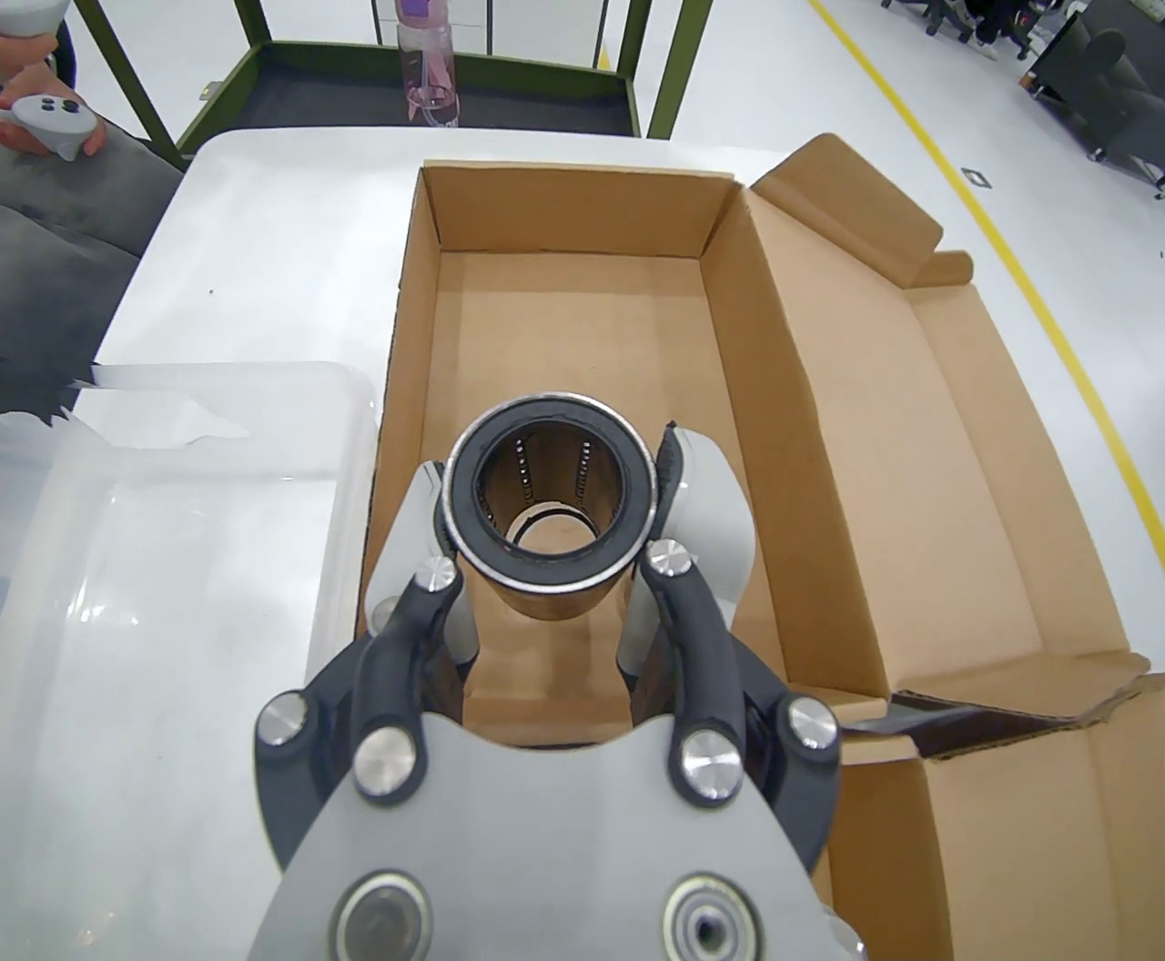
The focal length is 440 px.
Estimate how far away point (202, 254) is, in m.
0.319
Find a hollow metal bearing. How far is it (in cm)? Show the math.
Position in the image: (552, 407)
Endpoints: (477, 570), (627, 421)
Span in the image = √((627 − 477)² + (570 − 421)²) = 211 px
Real span ≈ 5.2 cm
Depth = focal length × real span / span in the image = 440 × 5.2 / 211 = 10.8 cm
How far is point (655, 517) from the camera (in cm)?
10.4
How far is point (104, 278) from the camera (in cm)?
36.9
